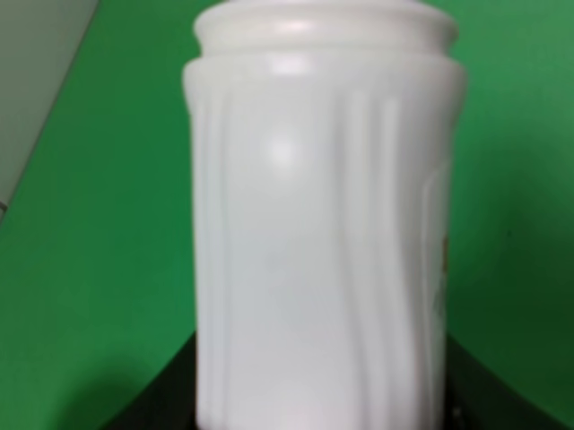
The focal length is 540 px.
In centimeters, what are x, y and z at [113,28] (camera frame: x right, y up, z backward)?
(-14.6, 15.6, -45.1)

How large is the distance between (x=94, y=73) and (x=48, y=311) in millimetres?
195

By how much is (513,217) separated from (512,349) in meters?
0.064

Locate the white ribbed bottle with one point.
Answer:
(318, 233)

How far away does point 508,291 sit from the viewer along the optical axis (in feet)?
0.827

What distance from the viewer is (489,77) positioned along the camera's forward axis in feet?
0.993

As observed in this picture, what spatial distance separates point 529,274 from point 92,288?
251 mm

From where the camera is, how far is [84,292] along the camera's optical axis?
1.126 feet

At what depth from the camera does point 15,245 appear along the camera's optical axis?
0.382 metres

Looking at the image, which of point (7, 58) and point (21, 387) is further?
point (7, 58)

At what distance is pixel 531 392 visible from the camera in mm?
232

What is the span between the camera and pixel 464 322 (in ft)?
0.830

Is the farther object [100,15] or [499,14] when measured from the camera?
[100,15]

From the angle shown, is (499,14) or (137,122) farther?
(137,122)

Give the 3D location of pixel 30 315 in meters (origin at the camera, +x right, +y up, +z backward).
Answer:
(-0.167, -0.062, -0.350)

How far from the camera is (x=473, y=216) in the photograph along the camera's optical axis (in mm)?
273

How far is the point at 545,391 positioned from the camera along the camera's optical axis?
0.755ft

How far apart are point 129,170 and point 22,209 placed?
89 mm
